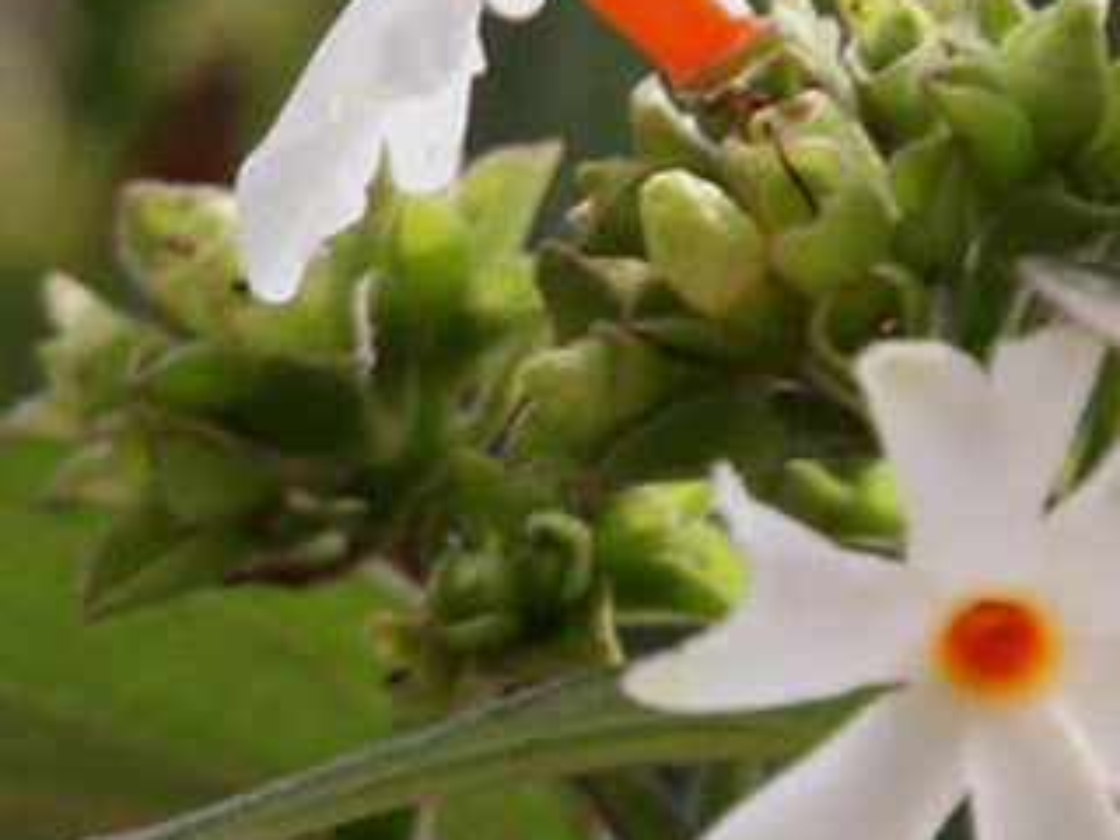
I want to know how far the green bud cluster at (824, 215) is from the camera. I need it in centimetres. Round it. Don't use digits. Eighteen centimetres.
